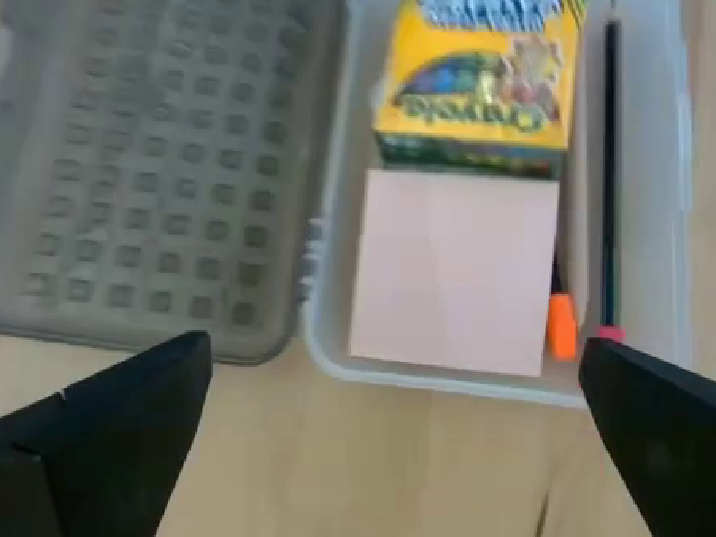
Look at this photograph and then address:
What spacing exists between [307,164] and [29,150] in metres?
0.128

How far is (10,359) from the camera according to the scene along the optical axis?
0.213 metres

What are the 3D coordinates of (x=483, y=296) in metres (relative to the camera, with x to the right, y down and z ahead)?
(0.048, 0.011, 0.197)

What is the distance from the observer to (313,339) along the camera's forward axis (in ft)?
0.664

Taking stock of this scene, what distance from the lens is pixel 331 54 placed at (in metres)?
0.230

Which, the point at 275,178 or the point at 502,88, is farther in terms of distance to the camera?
the point at 275,178

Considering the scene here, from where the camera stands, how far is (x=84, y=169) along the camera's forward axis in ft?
0.735

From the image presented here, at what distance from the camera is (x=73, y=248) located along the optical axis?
0.215 metres

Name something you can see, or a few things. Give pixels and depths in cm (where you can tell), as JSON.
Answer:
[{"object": "green-and-yellow crayon box", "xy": [483, 77], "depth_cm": 18.2}, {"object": "clear case", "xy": [656, 267]}]

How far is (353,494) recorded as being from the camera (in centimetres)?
19.6

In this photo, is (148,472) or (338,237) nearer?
(148,472)

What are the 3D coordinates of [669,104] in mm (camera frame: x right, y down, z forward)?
(129, -68, 213)

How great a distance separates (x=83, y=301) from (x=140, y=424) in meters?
0.156

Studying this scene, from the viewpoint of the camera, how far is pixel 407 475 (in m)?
0.197

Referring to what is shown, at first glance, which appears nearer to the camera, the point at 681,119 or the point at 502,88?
the point at 502,88

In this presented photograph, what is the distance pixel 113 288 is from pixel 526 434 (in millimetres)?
176

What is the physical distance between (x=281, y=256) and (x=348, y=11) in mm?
115

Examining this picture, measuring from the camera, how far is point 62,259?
0.704ft
